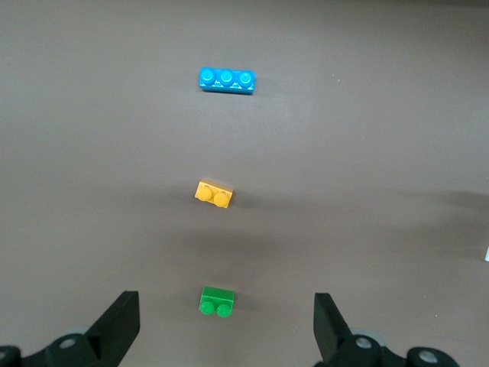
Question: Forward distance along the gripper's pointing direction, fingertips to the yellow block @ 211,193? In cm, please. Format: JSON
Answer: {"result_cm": 36.7}

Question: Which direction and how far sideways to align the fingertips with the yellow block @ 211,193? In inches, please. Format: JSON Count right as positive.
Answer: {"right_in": -2.1}

